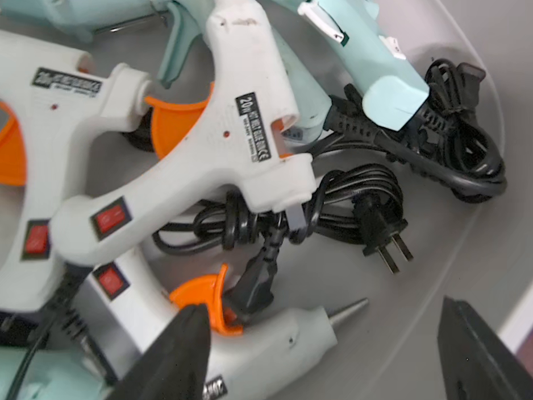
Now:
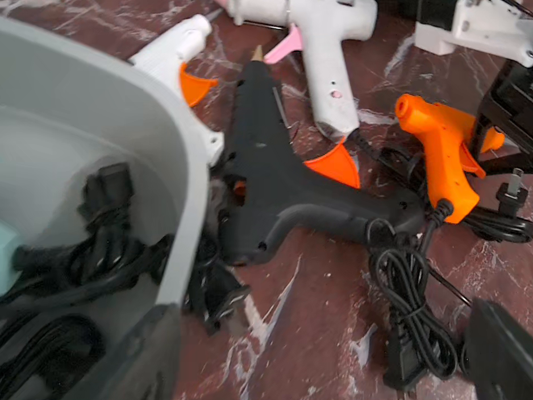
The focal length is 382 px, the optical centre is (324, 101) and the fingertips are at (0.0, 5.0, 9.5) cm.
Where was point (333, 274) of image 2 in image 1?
out of view
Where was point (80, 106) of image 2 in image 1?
out of view
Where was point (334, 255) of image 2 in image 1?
out of view
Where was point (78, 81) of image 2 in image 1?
out of view
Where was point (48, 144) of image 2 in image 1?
[411, 4]
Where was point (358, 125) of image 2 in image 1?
out of view
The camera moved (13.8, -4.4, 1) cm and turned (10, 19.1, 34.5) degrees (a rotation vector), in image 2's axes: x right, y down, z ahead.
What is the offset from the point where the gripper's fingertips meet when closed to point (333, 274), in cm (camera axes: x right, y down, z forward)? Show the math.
Same point in image 1: out of view, so can't triangulate
Depth ~ 27.3 cm
Right of the camera ~ 0.7 cm
Down from the camera ~ 11.6 cm
From the fingertips = (right, down, depth) - fingertips = (0.7, 11.6, 27.3) - (0.0, 5.0, 9.5) = (0.7, 6.6, 17.8) cm
Between the fingers? no
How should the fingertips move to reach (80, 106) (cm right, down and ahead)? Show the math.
Same point in image 1: out of view, so can't triangulate
Depth ~ 24.8 cm
Right of the camera = (x - centre x) * depth / focal length = (80 - 324) * 24.8 / 382 = -15.8 cm
Down from the camera = (y - centre y) * depth / focal length = (106 - 101) * 24.8 / 382 = 0.3 cm
From the fingertips = (right, down, depth) - fingertips = (-15.8, 0.3, 24.8) - (0.0, 5.0, 9.5) = (-15.8, -4.7, 15.3) cm
Between the fingers? no
